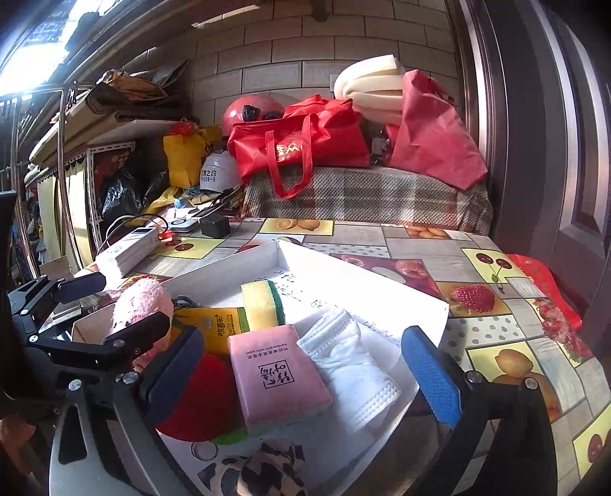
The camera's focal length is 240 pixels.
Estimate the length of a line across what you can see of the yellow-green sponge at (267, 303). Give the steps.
Real size ≈ 3.0 cm
Opposite edges: (244, 309), (280, 300)
Size in pixels = √((280 - 244)² + (309 - 300)²) = 37 px
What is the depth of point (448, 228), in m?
0.549
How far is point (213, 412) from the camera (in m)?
0.112
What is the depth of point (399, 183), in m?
0.573
